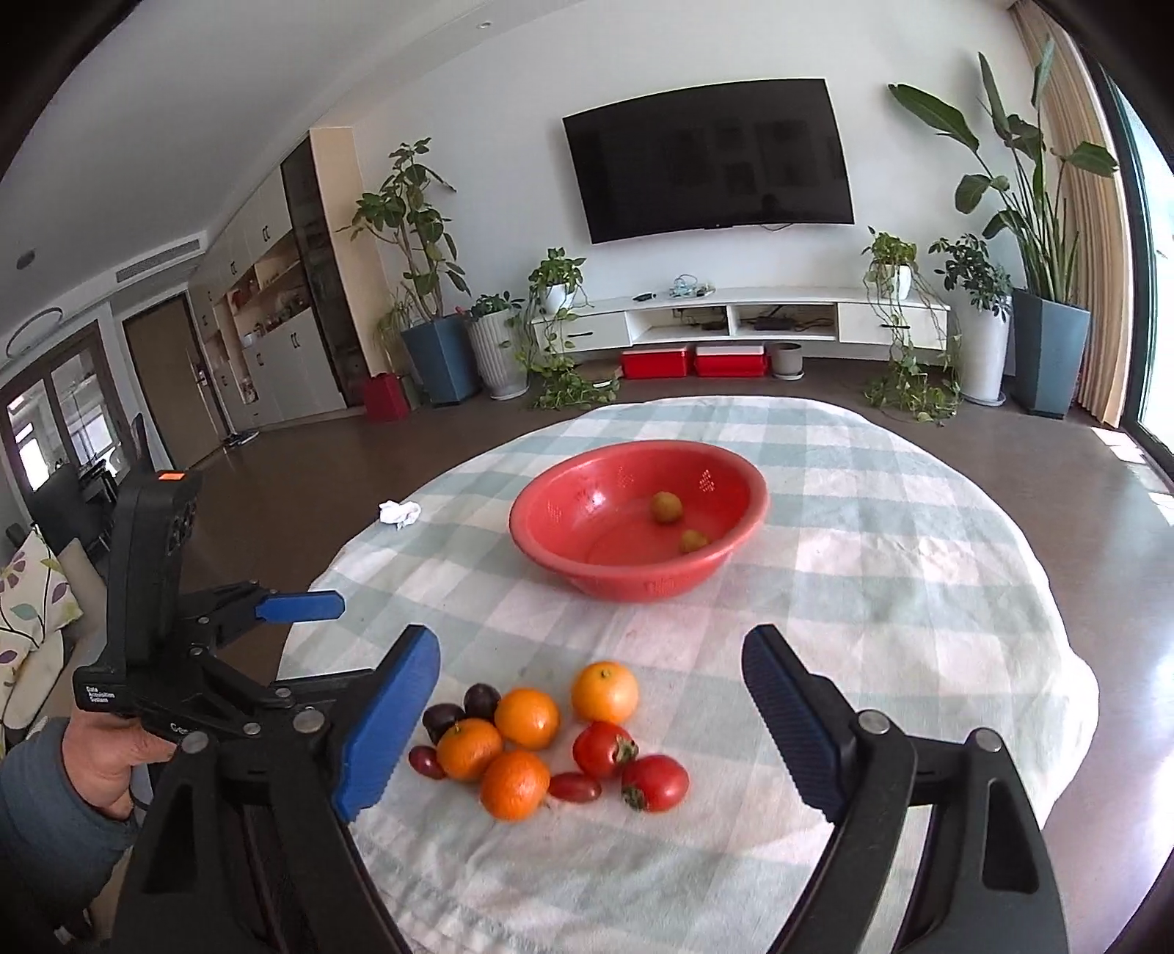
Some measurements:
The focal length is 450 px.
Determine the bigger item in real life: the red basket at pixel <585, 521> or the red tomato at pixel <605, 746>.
red basket
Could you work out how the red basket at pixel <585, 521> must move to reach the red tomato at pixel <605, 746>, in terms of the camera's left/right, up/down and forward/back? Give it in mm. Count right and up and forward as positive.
(11, -107, -205)
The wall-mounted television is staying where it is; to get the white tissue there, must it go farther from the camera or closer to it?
farther
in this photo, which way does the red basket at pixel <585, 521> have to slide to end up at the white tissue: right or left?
left
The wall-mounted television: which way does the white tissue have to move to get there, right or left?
right
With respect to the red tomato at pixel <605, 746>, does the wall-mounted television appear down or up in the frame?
up
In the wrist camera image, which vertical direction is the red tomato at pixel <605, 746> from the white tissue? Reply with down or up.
down
